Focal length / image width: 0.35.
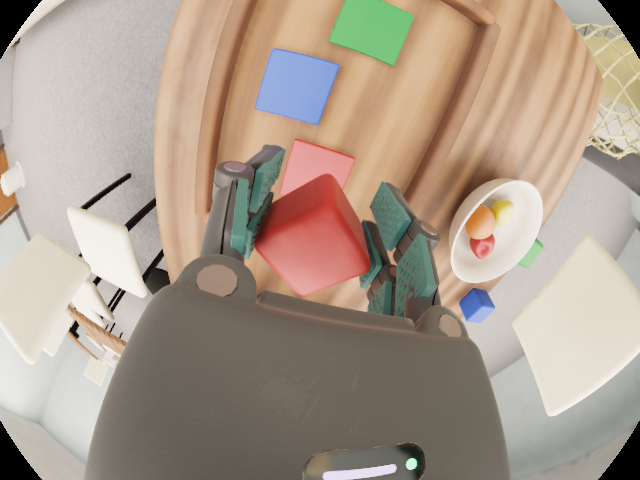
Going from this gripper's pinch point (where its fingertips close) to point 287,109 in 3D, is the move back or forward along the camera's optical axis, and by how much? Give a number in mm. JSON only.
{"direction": "forward", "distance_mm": 39}

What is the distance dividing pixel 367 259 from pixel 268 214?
0.198ft

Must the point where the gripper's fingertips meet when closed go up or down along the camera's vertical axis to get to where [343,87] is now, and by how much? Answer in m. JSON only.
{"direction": "up", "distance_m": 0.114}

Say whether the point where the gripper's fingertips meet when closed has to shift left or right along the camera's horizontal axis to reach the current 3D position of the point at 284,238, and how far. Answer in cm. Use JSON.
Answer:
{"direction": "left", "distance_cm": 1.8}

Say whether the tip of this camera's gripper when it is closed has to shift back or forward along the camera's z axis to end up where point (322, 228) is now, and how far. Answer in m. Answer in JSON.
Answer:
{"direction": "back", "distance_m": 0.031}

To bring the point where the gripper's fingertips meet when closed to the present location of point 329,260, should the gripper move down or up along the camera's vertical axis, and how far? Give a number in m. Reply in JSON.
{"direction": "down", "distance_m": 0.027}

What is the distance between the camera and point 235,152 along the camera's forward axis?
19.5 cm

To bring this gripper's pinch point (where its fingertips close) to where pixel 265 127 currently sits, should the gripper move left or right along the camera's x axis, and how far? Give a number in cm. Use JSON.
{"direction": "left", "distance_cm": 5.1}

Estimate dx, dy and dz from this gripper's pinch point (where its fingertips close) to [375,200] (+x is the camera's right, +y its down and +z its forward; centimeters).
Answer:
(3.4, -0.8, 0.7)

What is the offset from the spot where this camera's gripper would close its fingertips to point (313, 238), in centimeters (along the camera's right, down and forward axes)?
(-0.4, 1.6, -2.7)

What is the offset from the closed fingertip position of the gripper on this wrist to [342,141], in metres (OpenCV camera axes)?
(0.019, -0.073, 0.061)

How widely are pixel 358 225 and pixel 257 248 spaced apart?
2.33 inches

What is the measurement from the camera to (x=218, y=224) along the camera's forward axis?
5.7 cm

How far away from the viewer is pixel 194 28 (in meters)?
0.120

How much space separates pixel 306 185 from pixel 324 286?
58mm

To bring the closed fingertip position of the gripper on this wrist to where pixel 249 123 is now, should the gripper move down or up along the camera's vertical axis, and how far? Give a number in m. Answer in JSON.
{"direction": "up", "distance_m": 0.091}

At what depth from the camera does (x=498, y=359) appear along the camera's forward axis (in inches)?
108.74

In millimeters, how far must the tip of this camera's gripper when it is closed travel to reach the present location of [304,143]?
92

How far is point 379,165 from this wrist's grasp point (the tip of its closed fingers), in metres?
0.107

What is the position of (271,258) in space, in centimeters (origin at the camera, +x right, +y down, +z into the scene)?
(-2.4, 0.9, 10.9)
